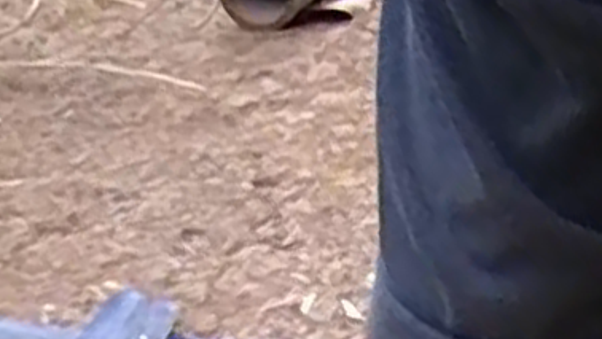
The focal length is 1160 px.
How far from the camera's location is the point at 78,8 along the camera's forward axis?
4.332 feet

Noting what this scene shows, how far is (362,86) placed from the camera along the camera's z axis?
1.10m

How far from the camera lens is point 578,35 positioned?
250 mm

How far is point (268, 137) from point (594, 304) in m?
0.75

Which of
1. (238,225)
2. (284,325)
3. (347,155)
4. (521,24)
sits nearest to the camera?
(521,24)

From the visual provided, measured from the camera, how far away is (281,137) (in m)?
1.01

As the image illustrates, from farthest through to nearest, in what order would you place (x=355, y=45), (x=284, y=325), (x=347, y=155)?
(x=355, y=45) → (x=347, y=155) → (x=284, y=325)

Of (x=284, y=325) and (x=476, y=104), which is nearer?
(x=476, y=104)

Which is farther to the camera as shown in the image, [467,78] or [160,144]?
[160,144]

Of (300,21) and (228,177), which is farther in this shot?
(300,21)

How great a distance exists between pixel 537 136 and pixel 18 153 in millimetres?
805

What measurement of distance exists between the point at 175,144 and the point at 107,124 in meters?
0.08

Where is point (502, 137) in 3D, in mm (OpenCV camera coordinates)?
(46, -7, 262)

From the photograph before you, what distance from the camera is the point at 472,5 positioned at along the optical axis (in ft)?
0.86

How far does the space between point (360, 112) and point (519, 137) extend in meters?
0.79

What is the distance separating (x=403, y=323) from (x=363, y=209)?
605 millimetres

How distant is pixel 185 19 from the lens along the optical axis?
128.7 centimetres

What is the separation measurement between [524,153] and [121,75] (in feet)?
3.03

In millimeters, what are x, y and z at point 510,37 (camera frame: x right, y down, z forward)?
(47, -30, 258)

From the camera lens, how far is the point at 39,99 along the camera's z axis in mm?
1115

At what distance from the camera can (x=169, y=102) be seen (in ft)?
3.55

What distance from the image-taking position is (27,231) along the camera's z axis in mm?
902

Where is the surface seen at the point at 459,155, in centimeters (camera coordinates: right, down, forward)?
(3.7, -0.3, 27.2)
